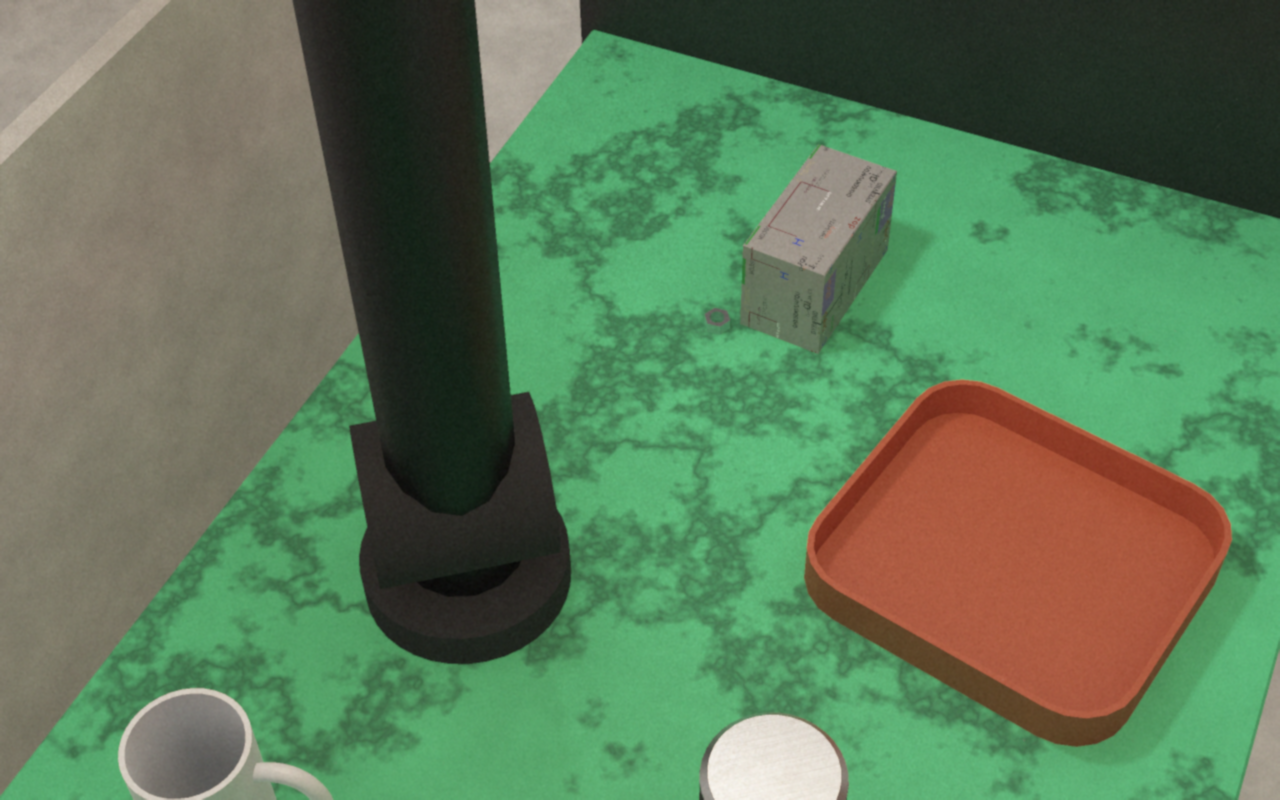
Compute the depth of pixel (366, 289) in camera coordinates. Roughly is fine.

0.84 m.

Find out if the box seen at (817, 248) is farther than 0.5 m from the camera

Yes.

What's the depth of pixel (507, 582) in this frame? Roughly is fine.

1.06 m.

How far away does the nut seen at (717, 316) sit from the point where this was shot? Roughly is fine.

1.24 m.

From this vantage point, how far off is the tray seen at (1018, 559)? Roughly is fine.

1.10 m.

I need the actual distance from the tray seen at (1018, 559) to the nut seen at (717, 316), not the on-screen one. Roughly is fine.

0.27 m.

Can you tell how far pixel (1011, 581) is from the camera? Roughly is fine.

1.09 m.

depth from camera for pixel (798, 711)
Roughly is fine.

1.04 m.

